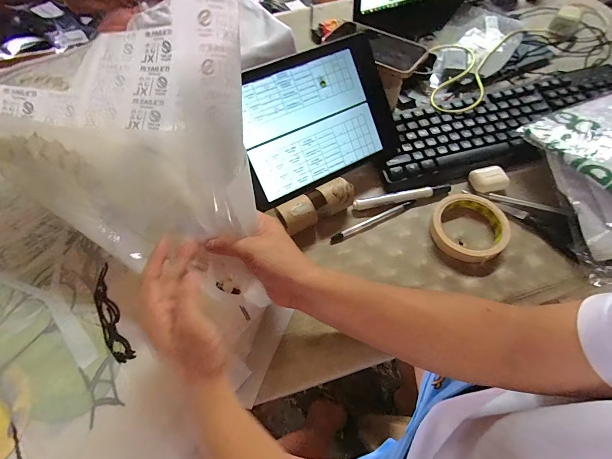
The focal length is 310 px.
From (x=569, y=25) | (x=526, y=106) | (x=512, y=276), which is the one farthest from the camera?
(x=569, y=25)

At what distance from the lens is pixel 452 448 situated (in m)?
0.363

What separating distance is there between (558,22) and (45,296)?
963 millimetres

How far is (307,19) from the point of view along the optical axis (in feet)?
2.275

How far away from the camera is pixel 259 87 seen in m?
0.389

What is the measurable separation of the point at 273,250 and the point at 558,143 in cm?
40.5

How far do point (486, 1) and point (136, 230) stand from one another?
2.830ft

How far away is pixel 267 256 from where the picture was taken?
0.308 metres

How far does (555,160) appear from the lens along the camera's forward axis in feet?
1.398

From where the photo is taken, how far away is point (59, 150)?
34.5 centimetres

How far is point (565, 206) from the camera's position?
42.6 cm

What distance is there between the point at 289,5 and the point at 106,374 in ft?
3.739

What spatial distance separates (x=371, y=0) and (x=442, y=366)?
656mm

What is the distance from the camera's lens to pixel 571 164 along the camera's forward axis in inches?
15.90

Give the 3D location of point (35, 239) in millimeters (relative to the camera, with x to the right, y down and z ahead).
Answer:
(-360, 14, 419)

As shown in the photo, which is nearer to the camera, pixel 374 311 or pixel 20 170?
pixel 374 311

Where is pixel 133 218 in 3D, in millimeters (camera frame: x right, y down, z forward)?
(-189, -12, 346)

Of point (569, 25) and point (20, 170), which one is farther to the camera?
point (569, 25)

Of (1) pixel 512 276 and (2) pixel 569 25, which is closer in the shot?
(1) pixel 512 276

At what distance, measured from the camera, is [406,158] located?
0.469 metres

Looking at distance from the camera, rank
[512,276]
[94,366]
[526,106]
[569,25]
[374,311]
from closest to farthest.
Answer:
[374,311], [94,366], [512,276], [526,106], [569,25]

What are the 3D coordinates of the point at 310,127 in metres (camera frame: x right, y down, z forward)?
(0.006, -0.136, 0.419)

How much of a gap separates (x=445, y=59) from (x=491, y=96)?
12.8 centimetres
